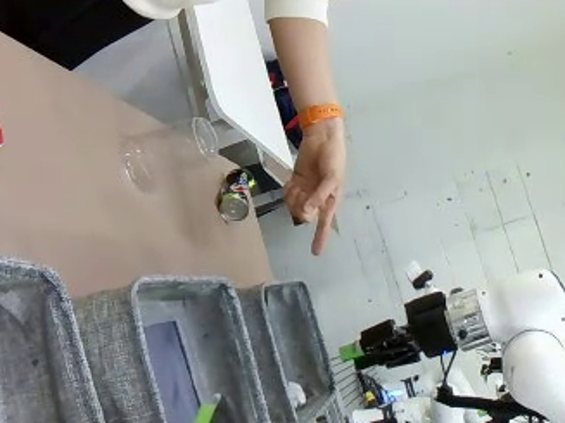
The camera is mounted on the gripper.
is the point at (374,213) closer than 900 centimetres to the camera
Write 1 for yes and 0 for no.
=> 1
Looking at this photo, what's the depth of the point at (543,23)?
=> It's roughly 317.6 centimetres from the lens.
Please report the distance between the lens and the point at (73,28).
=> The depth is 81.4 centimetres.
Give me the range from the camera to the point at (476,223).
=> That's 352.9 centimetres.
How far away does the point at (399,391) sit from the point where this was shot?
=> The camera is 229.1 centimetres from the point at (399,391).
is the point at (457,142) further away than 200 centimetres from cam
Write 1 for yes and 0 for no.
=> 1
